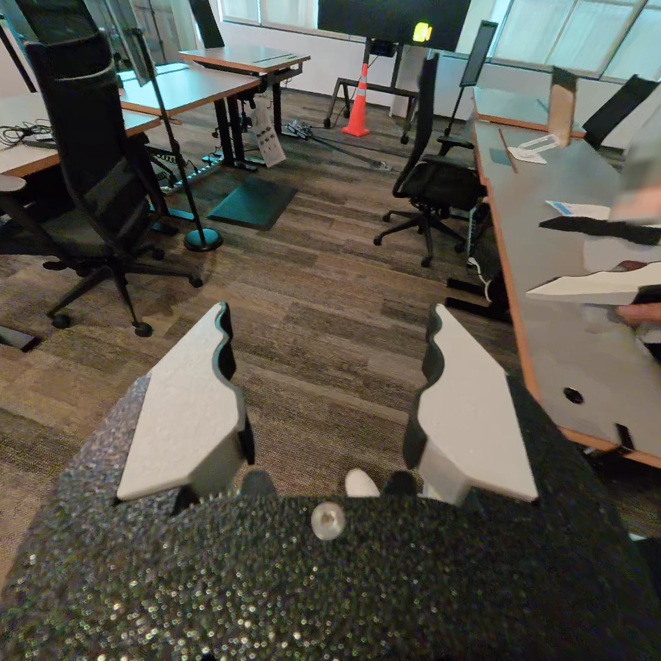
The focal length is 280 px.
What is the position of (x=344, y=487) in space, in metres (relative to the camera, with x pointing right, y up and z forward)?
(0.051, -0.569, 1.007)

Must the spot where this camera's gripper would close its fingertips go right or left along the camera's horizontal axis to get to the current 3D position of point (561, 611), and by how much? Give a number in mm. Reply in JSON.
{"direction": "right", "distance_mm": 34}

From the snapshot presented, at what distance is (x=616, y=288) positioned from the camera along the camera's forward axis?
203 mm

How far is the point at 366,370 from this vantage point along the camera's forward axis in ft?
4.41

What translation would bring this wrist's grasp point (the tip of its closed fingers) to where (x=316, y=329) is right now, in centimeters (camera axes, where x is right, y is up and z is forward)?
(-7.4, -1.2, 132.8)

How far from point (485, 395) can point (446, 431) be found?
20 millimetres

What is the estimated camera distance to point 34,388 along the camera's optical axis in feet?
3.73

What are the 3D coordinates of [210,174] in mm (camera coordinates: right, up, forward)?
(-1118, 1451, 2577)

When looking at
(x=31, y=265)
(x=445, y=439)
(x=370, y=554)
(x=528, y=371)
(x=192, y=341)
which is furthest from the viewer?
(x=31, y=265)

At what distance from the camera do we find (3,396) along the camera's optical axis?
3.635 ft

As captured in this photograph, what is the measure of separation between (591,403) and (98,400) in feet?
5.13

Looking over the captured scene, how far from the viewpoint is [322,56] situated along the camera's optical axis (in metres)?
4.64

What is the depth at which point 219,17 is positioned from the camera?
4628 mm

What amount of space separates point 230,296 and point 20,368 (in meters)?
0.92

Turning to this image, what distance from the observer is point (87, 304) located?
1453mm

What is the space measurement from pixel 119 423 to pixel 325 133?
452.5 cm

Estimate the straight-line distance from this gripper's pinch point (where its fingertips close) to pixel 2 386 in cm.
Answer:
167.5

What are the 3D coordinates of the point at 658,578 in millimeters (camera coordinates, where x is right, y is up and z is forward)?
(527, -399, 446)

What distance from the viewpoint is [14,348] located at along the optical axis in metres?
1.24

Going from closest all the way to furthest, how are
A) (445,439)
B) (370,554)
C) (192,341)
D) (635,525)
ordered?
(370,554) → (445,439) → (192,341) → (635,525)

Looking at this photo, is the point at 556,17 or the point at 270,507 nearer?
the point at 270,507

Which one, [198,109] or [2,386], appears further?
[198,109]

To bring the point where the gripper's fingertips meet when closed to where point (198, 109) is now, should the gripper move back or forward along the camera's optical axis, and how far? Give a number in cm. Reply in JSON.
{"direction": "forward", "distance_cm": 371.3}

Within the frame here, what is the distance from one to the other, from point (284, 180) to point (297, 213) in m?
0.63

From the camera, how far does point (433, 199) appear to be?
1.71 meters

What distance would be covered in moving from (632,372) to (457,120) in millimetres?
5783
